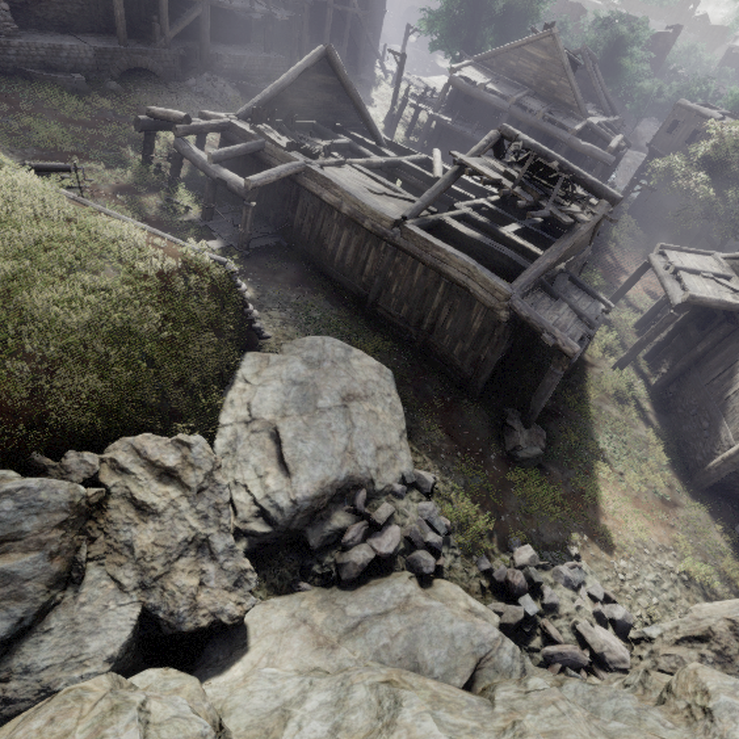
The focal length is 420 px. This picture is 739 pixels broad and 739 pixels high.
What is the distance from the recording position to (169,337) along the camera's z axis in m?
9.25

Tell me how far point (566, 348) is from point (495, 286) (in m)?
2.73

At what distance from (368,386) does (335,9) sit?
1450 inches

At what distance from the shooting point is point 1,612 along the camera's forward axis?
5.75m

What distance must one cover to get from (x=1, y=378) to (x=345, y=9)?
37.2m

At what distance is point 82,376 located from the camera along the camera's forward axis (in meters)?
7.85

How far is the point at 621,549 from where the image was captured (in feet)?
38.6

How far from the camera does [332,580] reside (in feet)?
28.8

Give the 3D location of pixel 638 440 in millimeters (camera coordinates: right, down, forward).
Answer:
(10045, 2636, 15364)

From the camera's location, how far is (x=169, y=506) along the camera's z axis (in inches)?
286

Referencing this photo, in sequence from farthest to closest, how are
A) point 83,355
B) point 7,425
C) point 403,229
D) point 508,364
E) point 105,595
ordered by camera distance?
point 508,364 > point 403,229 > point 83,355 > point 7,425 > point 105,595

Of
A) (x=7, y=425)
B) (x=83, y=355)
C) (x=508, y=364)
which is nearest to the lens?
(x=7, y=425)

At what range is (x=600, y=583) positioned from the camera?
10831 mm

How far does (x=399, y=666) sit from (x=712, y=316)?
729 inches

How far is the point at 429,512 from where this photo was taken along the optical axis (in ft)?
33.8

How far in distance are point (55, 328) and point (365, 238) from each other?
997 cm

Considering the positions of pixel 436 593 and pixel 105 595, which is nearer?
pixel 105 595

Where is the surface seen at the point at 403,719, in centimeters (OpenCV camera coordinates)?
(45, 449, 541)

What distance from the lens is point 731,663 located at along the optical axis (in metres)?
8.25

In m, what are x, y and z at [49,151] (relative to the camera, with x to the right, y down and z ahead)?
(-12.61, -8.61, 16.91)

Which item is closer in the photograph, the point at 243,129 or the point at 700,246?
the point at 243,129

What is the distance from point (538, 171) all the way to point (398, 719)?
15.9 meters
